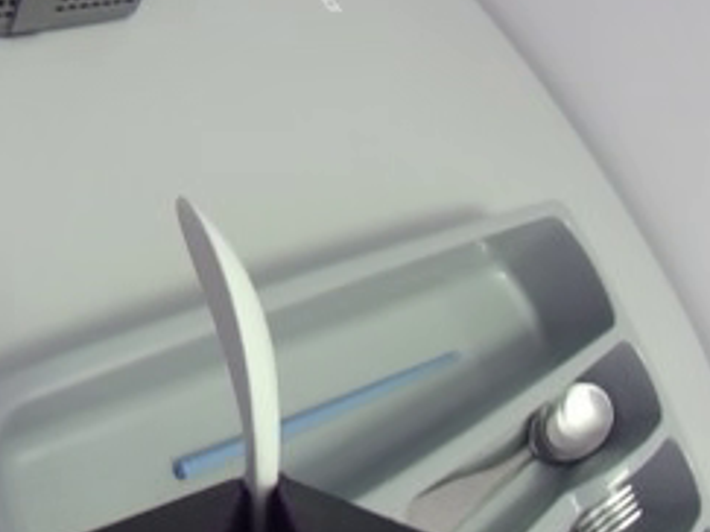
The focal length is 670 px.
What's the z-distance of point column 693, row 249 from the camera? Reply in plain English. From the viewpoint of this photo, point column 693, row 249 is 61.4 centimetres away.
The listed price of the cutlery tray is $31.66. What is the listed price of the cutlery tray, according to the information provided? It is $31.66.
Has point column 156, row 349 got more than 47 centimetres of space between it and the camera? (yes/no) no
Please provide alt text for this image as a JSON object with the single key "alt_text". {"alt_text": "A white knife-shaped utensil held above a grey cutlery tray containing a blue stick, spoons and a fork."}
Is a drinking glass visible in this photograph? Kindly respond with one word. No
Find the distance between point column 471, row 51 and the camera. Reply in plain English. The distance between the camera and point column 471, row 51 comes out to 58.6 centimetres.
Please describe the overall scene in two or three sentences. A pale utensil resembling a knife is held by a dark gripper above a grey tray with compartments, which rests on a light surface. One compartment holds a thin blue stick, while the neighbouring ones hold metal spoons and a fork. Part of a grey object with small holes is visible in the upper left corner.
Give me the range from the camera to the organizer located at column 65, row 442. Reply in plain English. From the viewpoint of this photo, the organizer located at column 65, row 442 is 21.0 centimetres away.
